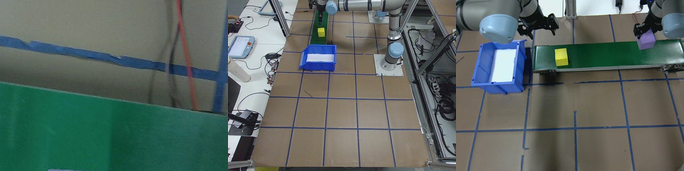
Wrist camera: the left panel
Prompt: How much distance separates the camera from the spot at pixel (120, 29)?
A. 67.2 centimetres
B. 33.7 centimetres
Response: B

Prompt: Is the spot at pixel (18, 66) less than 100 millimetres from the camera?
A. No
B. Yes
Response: A

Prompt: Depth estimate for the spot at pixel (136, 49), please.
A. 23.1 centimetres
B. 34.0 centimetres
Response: B

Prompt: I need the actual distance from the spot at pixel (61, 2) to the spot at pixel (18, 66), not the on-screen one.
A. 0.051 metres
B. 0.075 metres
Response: B

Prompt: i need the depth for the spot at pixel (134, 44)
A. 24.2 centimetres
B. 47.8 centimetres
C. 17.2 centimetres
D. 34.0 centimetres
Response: D

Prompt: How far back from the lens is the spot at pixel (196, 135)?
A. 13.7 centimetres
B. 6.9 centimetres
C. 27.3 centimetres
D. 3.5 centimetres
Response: C

